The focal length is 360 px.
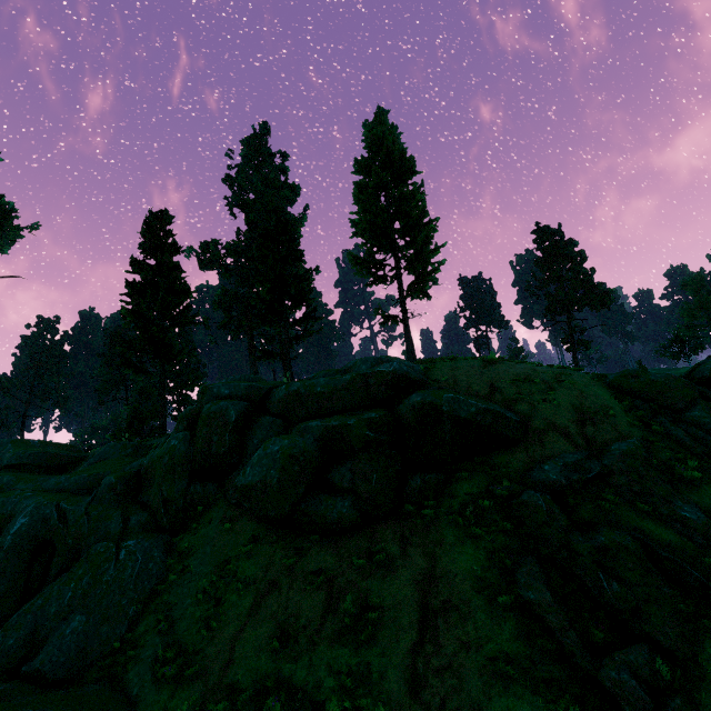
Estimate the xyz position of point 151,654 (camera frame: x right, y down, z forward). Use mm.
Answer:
(-5085, 7468, 8867)

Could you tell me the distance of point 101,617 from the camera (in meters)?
10.1

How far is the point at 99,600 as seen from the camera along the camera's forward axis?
10391 millimetres

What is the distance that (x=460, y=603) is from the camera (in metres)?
6.98

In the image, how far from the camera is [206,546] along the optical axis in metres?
10.7

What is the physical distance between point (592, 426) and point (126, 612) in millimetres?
14077

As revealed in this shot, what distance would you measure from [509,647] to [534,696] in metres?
0.69

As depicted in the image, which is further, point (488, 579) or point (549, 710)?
point (488, 579)

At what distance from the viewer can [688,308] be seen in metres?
49.3

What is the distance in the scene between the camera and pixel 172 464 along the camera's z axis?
1257 cm

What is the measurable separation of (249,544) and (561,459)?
28.2 ft

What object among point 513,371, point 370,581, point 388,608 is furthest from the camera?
point 513,371

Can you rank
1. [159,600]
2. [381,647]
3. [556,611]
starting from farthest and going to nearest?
[159,600] > [381,647] > [556,611]

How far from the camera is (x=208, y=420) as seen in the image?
12516mm

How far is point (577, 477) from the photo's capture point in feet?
27.3

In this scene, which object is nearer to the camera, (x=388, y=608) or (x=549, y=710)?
(x=549, y=710)

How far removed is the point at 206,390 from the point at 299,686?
992 cm

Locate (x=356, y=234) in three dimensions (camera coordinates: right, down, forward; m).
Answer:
(0.03, -6.85, 20.20)

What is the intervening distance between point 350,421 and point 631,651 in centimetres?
670

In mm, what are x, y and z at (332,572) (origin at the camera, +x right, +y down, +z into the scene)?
(-528, 5031, 8234)

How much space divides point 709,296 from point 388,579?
62826 millimetres

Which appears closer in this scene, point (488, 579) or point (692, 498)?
point (488, 579)

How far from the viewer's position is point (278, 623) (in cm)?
798
